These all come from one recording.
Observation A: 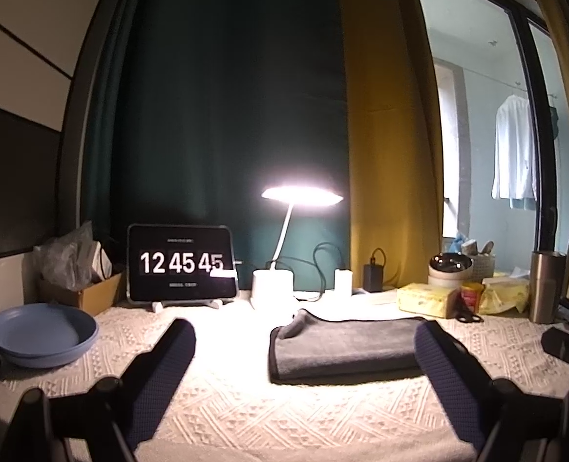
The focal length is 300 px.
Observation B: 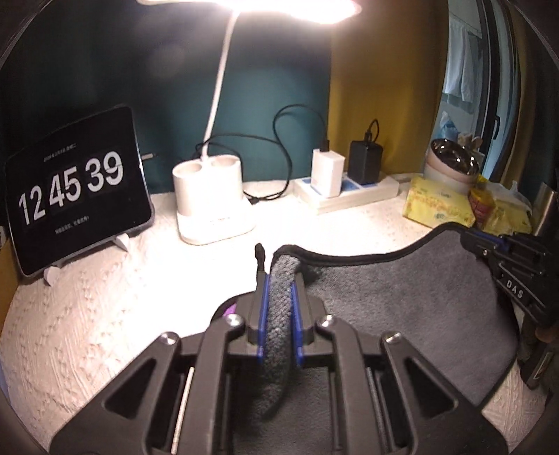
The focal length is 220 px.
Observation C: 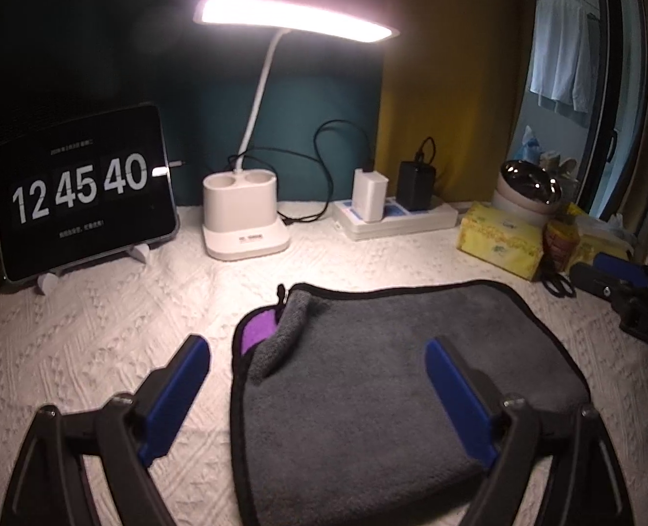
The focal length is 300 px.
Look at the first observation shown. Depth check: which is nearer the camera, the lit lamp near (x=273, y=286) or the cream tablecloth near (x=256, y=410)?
The cream tablecloth
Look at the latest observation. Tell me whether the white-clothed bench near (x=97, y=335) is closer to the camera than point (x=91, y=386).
No
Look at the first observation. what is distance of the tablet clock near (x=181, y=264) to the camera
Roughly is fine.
0.63m
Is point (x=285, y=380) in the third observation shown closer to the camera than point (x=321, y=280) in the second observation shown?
No
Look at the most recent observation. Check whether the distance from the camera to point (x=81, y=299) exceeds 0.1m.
Yes
